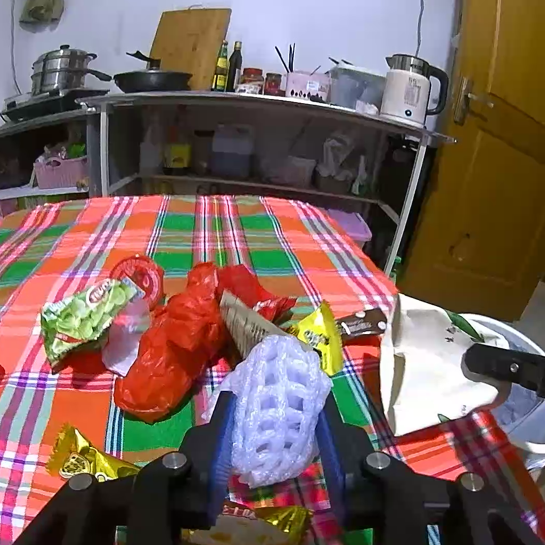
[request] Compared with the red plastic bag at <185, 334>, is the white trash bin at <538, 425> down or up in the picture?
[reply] down
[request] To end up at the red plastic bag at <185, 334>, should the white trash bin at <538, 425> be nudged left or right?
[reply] left
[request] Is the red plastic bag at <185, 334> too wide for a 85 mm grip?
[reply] no
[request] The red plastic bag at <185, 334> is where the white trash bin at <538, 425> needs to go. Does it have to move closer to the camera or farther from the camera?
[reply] closer
